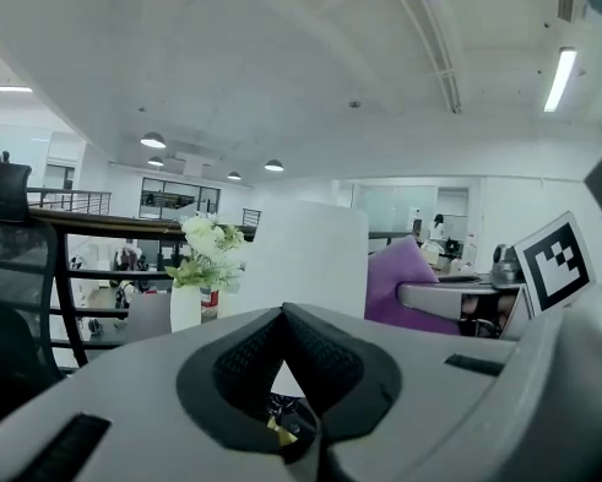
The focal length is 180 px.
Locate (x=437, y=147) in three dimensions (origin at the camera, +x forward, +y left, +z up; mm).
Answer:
(2819, -2641, 1663)

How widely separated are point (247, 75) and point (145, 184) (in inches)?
215.59

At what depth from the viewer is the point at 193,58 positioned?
5.468 feet

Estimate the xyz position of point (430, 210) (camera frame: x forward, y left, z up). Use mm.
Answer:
(4144, -3293, 673)

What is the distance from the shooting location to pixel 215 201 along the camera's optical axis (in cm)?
676.4

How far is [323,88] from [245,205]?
5561 millimetres

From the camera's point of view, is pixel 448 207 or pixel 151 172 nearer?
pixel 448 207

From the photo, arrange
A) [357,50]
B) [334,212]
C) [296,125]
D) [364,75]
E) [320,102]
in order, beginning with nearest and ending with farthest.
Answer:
1. [334,212]
2. [357,50]
3. [364,75]
4. [320,102]
5. [296,125]

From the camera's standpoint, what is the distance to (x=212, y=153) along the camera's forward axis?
513.5 centimetres

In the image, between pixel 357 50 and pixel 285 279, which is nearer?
pixel 285 279

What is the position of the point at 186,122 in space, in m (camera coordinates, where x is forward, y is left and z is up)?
(3.318, 2.709, 2.769)

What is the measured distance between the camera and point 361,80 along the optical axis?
229.2cm

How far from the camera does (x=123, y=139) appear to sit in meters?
3.273

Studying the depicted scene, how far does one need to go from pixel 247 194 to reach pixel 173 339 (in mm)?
7683

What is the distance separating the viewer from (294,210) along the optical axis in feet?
0.571

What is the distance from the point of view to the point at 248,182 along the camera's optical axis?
6567mm

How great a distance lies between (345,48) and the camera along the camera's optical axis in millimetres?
1684

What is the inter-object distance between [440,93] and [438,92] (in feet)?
0.193

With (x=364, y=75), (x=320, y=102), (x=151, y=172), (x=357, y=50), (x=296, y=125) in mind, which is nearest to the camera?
(x=357, y=50)

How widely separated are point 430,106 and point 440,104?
194 mm

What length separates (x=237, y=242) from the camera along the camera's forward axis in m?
0.437

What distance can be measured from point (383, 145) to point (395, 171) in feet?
2.101

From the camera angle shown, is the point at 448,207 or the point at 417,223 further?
the point at 448,207
